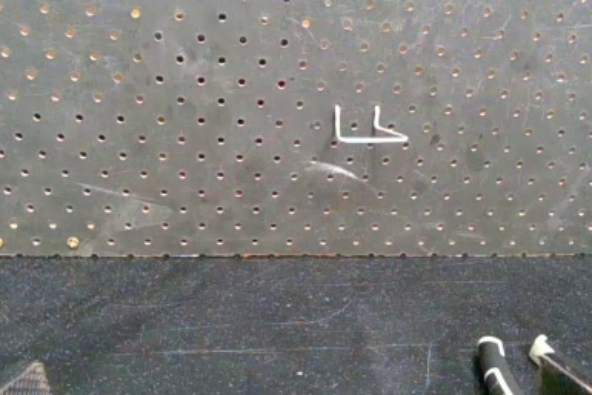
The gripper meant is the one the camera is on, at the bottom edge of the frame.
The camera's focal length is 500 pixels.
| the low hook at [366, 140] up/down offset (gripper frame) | down by 3.7 cm |
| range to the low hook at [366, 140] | 34.3 cm |
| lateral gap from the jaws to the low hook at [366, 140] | right by 5.2 cm |
